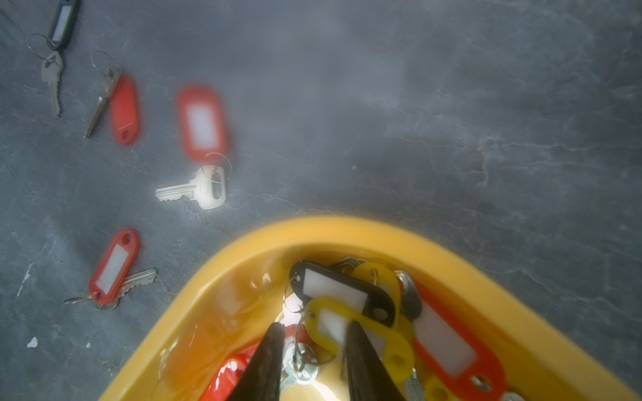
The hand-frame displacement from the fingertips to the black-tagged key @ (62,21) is 21 centimetres left, 13 centimetres up and 16 centimetres forward.
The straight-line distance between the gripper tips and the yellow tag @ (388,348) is 3 centimetres.
